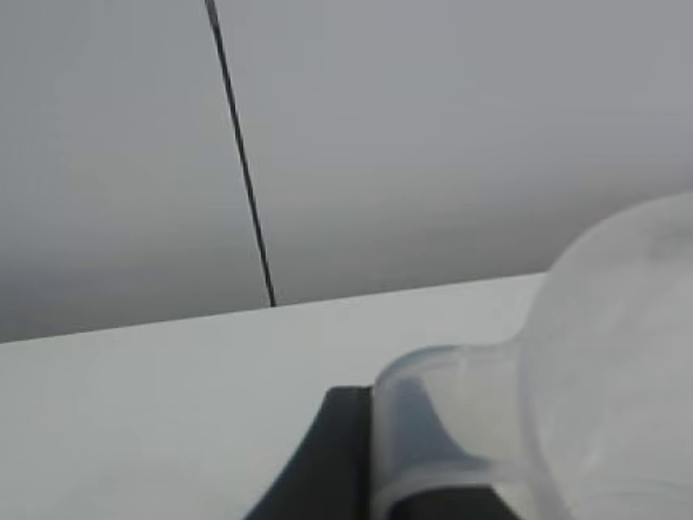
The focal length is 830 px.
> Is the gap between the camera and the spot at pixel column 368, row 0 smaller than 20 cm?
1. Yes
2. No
2.
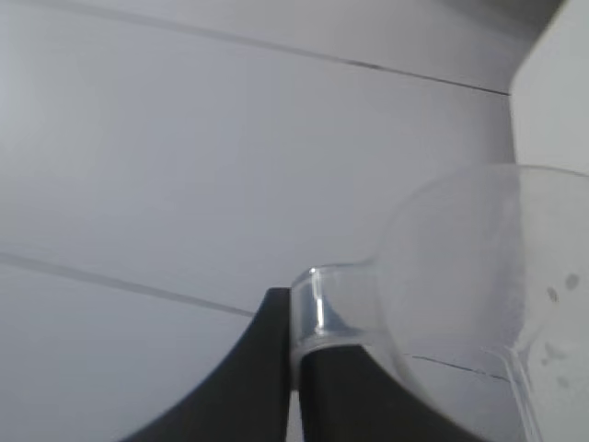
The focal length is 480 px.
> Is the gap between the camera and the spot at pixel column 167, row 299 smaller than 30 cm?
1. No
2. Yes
1.
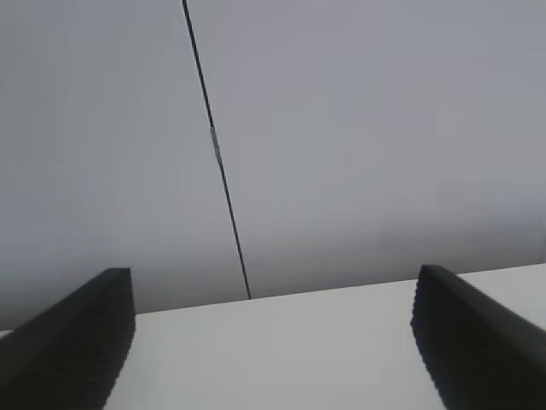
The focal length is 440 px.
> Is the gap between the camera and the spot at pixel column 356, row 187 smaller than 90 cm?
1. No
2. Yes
2.
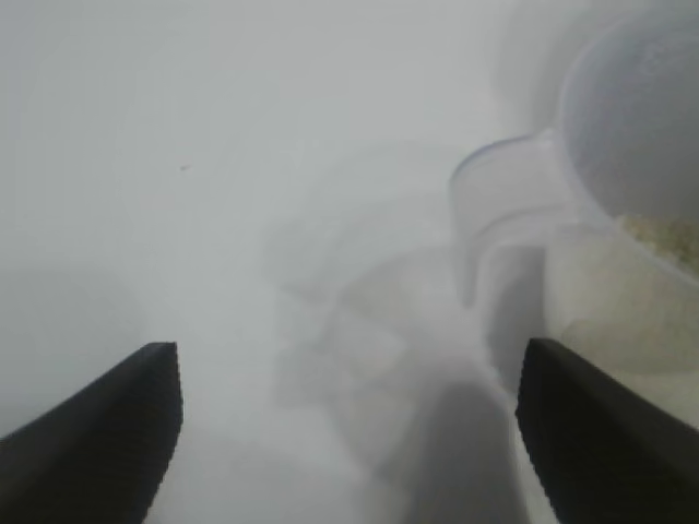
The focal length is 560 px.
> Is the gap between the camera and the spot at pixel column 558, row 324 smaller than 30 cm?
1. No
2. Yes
2.
